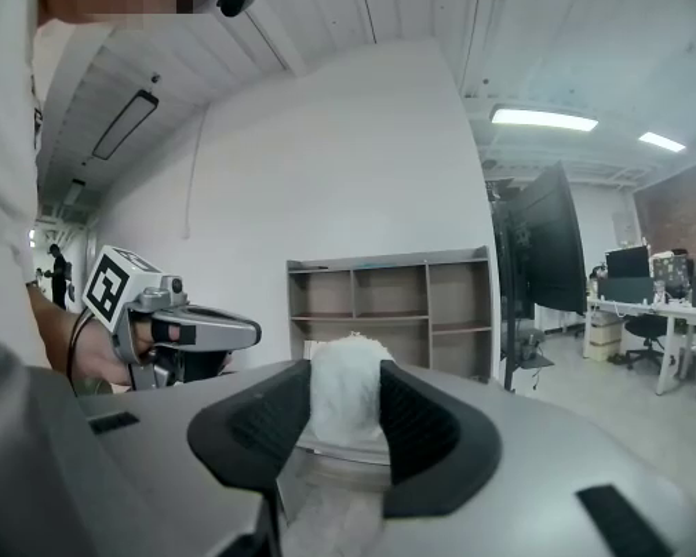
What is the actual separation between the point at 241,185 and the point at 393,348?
132.7cm

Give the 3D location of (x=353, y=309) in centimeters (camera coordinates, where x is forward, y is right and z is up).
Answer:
(88.2, 2.3, -13.3)

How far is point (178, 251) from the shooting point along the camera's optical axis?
1.354m

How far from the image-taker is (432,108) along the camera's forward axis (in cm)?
88.4

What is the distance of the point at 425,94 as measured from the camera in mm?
889

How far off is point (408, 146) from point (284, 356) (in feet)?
4.304

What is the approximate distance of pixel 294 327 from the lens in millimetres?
995

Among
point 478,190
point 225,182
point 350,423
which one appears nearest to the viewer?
point 350,423

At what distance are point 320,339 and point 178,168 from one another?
75.18 inches

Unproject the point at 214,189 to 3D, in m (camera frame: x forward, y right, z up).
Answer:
(1.258, -0.966, 0.620)

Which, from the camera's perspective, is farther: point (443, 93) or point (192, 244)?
point (192, 244)

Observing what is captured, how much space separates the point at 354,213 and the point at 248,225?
0.661 metres

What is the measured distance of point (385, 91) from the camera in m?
0.946

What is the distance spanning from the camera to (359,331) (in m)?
1.007

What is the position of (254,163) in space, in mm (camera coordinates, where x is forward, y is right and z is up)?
(1166, -619, 741)

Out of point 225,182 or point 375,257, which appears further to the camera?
point 225,182

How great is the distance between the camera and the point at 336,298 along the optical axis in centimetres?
103.4

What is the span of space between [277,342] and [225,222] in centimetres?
83.6

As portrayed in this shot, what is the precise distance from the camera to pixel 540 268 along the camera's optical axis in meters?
0.924

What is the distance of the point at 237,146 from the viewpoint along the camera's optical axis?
1213mm

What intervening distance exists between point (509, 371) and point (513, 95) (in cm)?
251.7

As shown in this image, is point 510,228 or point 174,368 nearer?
point 174,368

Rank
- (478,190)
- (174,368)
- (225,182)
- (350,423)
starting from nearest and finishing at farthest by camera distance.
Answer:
(350,423) → (174,368) → (478,190) → (225,182)
